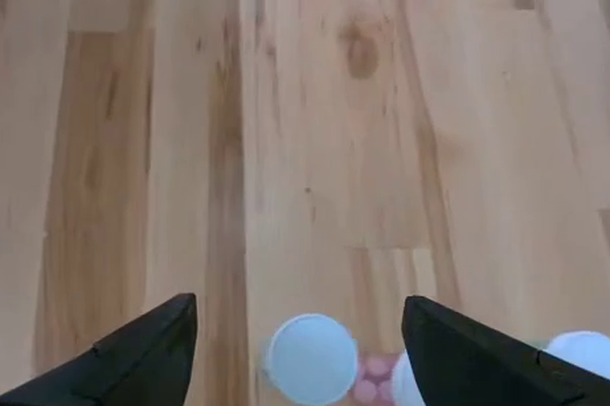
Input: How far into the scene is the white cap at pixel column 310, row 364, counting from the camera?
1: 0.214 m
2: 0.372 m
3: 0.123 m
Output: 3
Input: How wide does the white cap at pixel column 310, row 364 measure?
1: 0.054 m
2: 0.026 m
3: 0.224 m
4: 0.110 m
Output: 2
